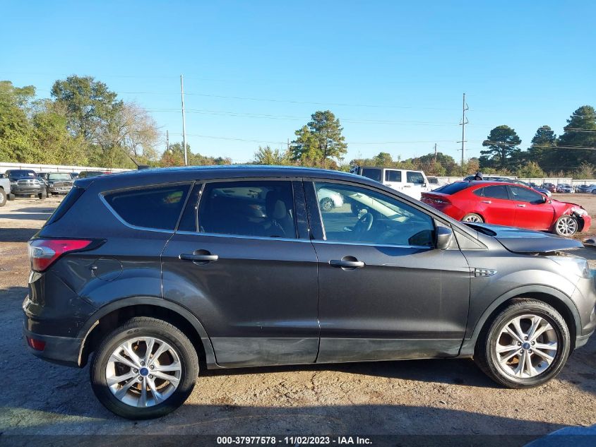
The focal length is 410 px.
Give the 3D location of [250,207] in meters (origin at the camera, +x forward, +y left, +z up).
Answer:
(3.20, 0.37, 0.12)

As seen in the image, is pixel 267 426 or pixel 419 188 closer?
pixel 267 426

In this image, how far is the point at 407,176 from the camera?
17.7 metres

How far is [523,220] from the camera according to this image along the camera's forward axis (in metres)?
10.7

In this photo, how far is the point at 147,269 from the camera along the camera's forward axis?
2.91m

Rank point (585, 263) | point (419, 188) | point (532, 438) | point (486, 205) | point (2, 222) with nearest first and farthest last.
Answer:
point (532, 438) < point (585, 263) < point (486, 205) < point (2, 222) < point (419, 188)

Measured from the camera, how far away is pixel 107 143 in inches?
2365

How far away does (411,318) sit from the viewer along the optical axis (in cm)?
318

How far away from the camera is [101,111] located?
59820 millimetres

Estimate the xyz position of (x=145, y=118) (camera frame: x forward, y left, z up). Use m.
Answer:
(60.11, 22.61, 15.56)

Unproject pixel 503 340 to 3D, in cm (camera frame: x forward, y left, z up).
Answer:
(341, -173, -98)

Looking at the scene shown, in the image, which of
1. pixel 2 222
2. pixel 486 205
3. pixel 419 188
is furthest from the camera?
pixel 419 188

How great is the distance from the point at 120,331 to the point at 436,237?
8.07 feet

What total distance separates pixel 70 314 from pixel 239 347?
4.00 ft

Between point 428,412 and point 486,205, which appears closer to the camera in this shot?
point 428,412

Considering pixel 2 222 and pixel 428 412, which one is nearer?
pixel 428 412

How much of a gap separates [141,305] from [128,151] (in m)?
63.3

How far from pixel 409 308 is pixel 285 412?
1.23 metres

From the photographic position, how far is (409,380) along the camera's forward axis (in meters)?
3.56

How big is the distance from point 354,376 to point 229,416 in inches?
46.5

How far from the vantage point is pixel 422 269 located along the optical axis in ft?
10.4

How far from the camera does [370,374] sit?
3.66 meters

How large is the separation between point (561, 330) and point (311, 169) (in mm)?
2456
